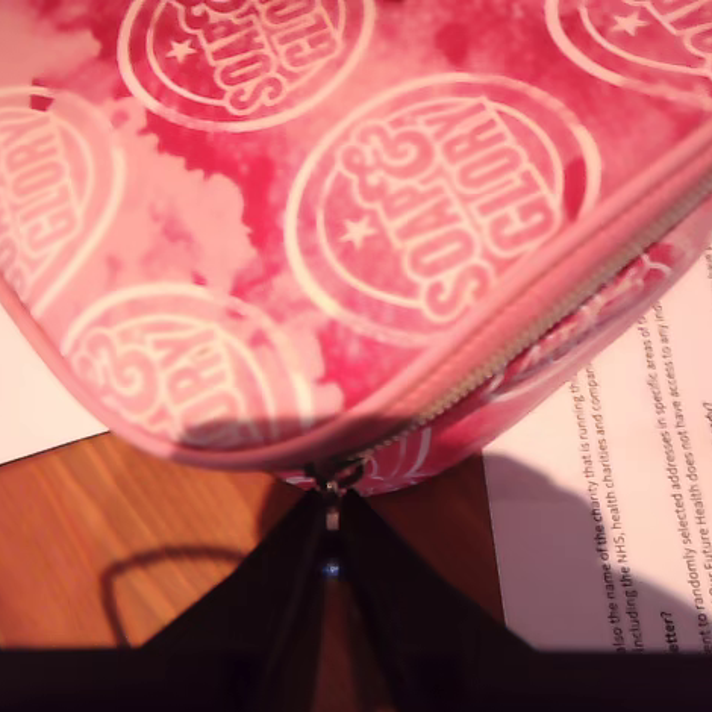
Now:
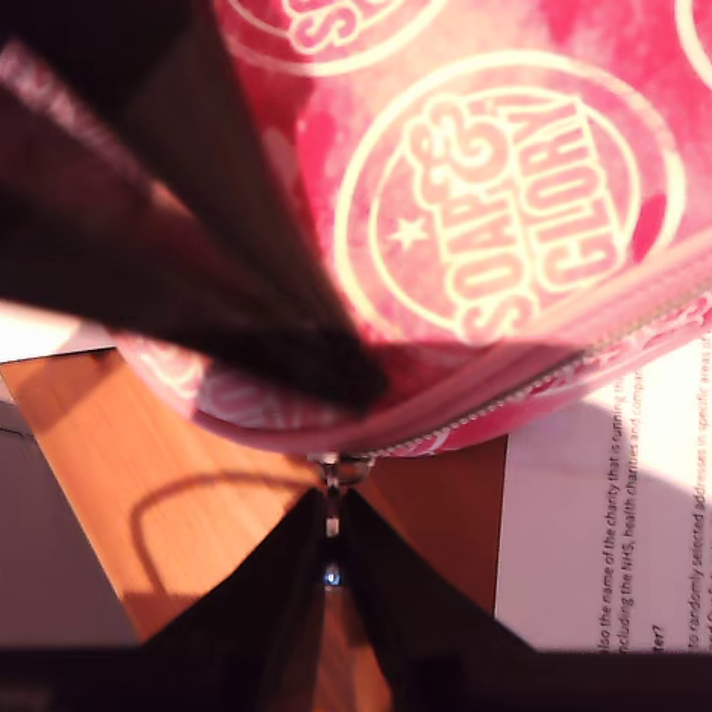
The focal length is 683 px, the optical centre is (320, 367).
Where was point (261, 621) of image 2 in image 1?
on the gripper
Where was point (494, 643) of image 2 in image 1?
on the gripper
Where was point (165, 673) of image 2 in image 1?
on the gripper
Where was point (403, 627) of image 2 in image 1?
on the gripper
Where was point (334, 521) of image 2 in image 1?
on the gripper
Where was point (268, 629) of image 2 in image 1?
on the gripper
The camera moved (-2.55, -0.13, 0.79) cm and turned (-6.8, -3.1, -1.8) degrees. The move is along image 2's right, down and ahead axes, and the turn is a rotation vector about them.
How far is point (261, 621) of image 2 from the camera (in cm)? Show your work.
In image 1: it moves with the camera, so can't triangulate
Depth by eye: about 8.4 cm
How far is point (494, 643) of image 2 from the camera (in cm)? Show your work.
In image 1: it moves with the camera, so can't triangulate
Depth by eye: about 7.9 cm
